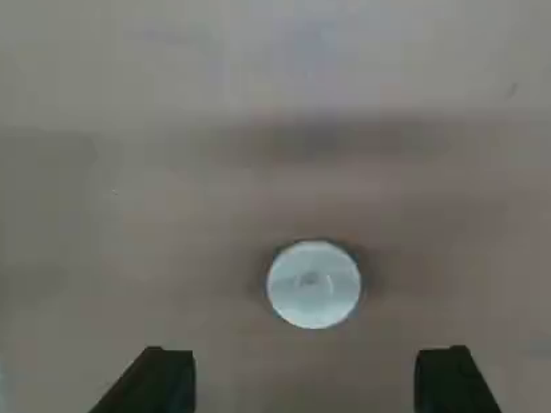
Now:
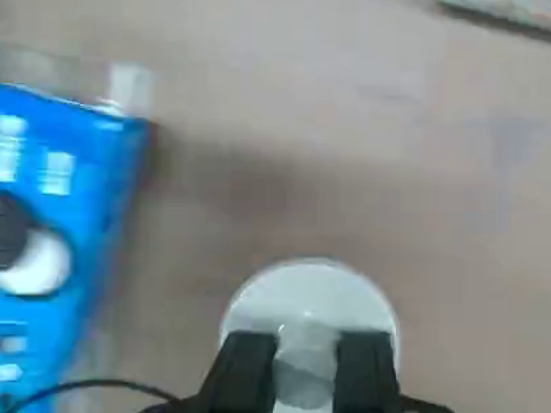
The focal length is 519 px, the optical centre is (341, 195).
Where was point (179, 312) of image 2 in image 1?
[40, 306]
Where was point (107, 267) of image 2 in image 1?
out of view
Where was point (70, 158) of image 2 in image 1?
out of view
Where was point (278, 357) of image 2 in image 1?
moved
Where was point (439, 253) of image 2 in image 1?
[274, 186]
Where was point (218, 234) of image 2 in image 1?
[47, 223]
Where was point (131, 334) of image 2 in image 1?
[4, 337]
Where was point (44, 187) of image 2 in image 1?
out of view
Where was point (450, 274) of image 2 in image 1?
[293, 205]
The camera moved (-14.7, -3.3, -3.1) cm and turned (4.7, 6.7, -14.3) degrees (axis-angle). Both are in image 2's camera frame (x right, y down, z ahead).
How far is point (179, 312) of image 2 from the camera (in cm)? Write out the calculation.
Match in image 1: (40, 306)
Lens distortion: small
Without the rotation = (40, 306) rotated by (-4.7, -6.7, 14.3) degrees = (-79, 268)
Shift in x = -79 - 179 = -258 px
Pixels from centre = -79 - 341 = -420 px
Depth = (focal length * move right - pixels from centre * move ahead) / shift = (519 * (-14.7) - (-420) * (-3.1)) / (-258) = (-7629.3 - 1302) / (-258) = -8931.3 / (-258) = 34.6 cm
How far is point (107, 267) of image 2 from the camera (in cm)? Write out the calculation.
Match in image 1: out of view, so can't triangulate
Depth: about 33.1 cm
